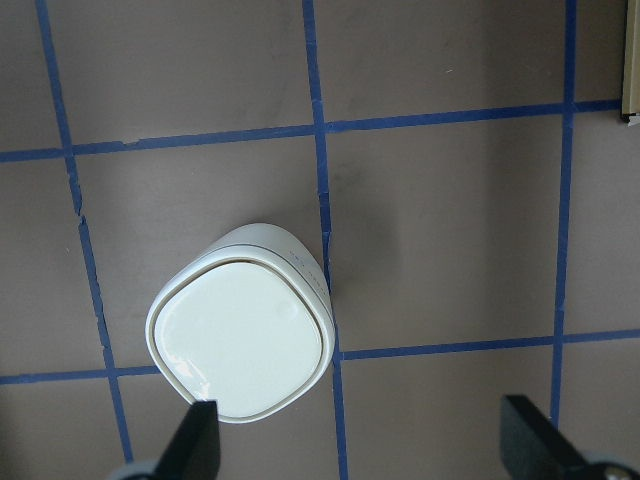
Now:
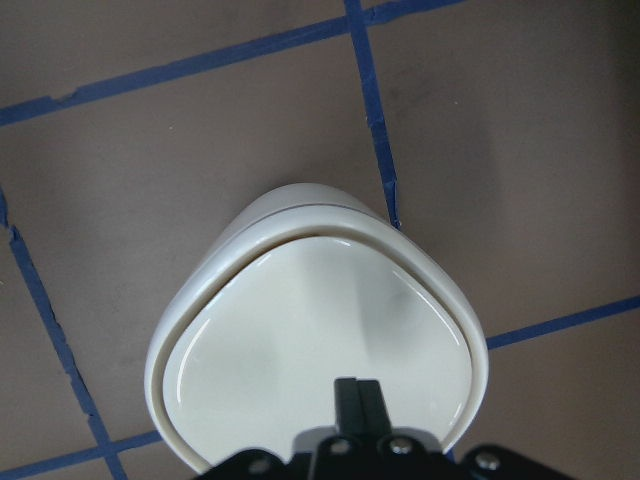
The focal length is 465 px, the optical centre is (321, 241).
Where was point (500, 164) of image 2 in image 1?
[402, 234]
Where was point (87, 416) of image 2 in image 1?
[103, 347]
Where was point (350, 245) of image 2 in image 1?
[265, 272]
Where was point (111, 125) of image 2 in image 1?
[155, 165]
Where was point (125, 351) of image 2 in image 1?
[136, 309]
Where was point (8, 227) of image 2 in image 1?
[80, 215]
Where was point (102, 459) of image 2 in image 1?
[106, 379]
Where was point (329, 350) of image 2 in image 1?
[244, 324]
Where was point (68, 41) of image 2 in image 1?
[139, 111]
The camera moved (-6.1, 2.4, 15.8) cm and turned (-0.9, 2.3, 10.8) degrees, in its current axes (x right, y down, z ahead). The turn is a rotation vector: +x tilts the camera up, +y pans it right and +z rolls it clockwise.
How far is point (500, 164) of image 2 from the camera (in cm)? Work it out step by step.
Match in image 1: (402, 234)
Lens distortion: small
With the camera's turn undone = (402, 234) rotated by (0.9, -2.3, -10.8) degrees = (380, 214)
Shift in x = 380 - 500 = -120 px
Pixels from centre = 380 - 321 = 59 px
Depth = (focal length * move right - pixels from centre * move ahead) / shift = (465 * (-6.1) - 59 * 15.8) / (-120) = (-2836.5 - 932.2) / (-120) = -3768.7 / (-120) = 31.4 cm
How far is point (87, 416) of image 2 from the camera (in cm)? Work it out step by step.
Match in image 1: (103, 347)
Lens distortion: small
With the camera's turn undone = (103, 347) rotated by (0.9, -2.3, -10.8) degrees = (104, 383)
Shift in y = 383 - 416 = -33 px
Pixels from centre = 383 - 241 = 142 px
Depth = (focal length * move down - pixels from centre * move ahead) / shift = (465 * 2.4 - 142 * 15.8) / (-33) = (1116 - 2243.6) / (-33) = -1127.6 / (-33) = 34.2 cm
